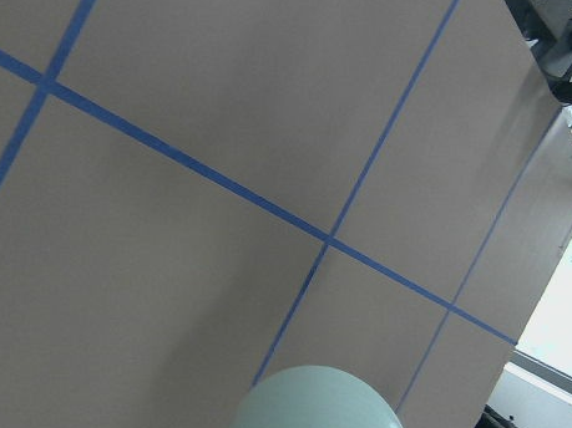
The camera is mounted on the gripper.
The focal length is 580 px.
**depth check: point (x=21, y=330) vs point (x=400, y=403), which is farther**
point (x=400, y=403)

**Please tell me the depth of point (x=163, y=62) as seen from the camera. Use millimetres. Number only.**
481

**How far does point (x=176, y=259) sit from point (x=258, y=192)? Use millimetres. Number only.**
113

